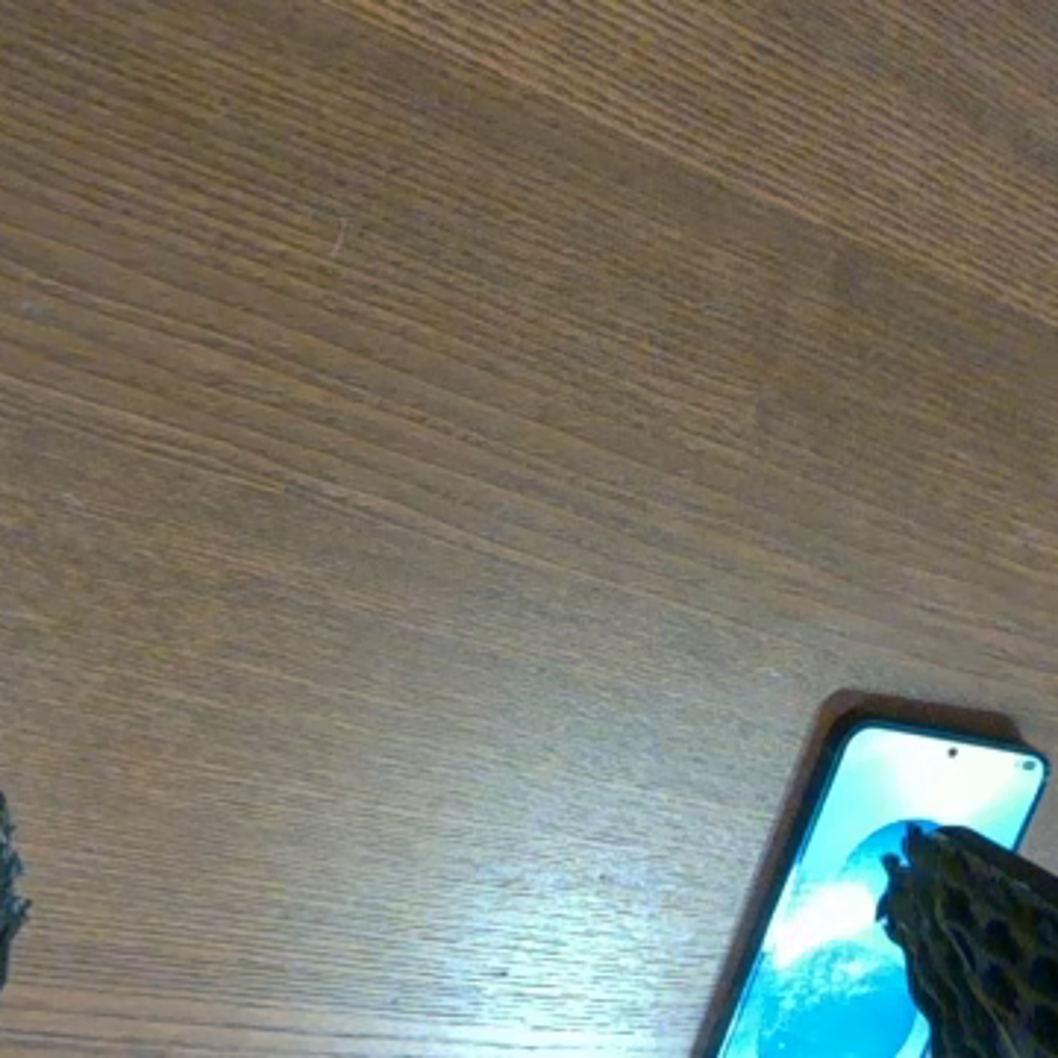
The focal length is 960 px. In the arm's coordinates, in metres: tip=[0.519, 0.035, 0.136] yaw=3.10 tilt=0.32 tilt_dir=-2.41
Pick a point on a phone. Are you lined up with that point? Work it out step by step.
Phone: pixel (821, 994)
Going straight down, the gripper lands at: (333, 531)
Offset right in the image ≈ 0.150 m
Offset up in the image ≈ -0.157 m
Image right, in the arm's axes = (cos(yaw), sin(yaw)) = (cos(3.10), sin(3.10)) = (-0.999, 0.042)
Image up, in the arm's axes = (-sin(yaw), cos(yaw)) = (-0.042, -0.999)
Move = offset right × image right + offset up × image up = 0.150 × (-0.999, 0.042) + (-0.157) × (-0.042, -0.999) = (-0.143, 0.163) m
Target = tip + move = (0.519, 0.035) + (-0.143, 0.163) = (0.376, 0.198) m
Length of the move = √((-0.143)² + 0.163²) = 0.217 m
Lined up (within 0.02 m)? 0.217 ≥ 0.02, so no
